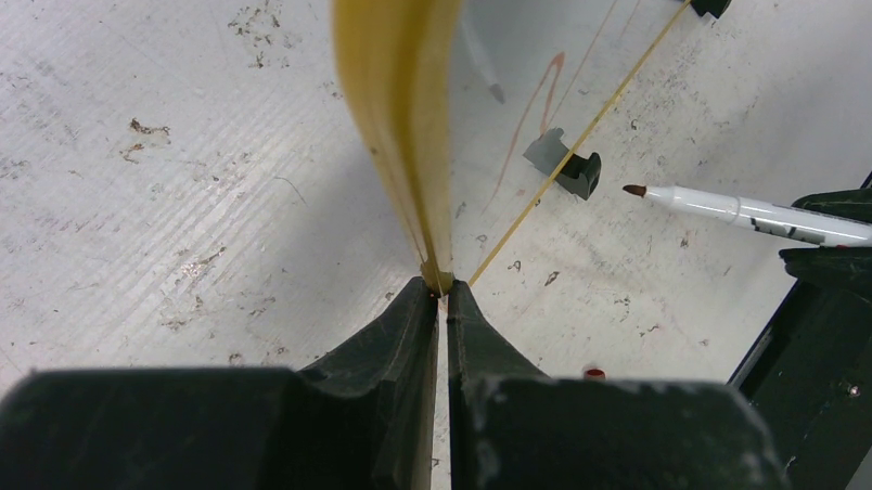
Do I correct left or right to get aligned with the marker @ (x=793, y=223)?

right

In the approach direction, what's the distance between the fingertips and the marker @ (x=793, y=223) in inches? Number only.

0.6

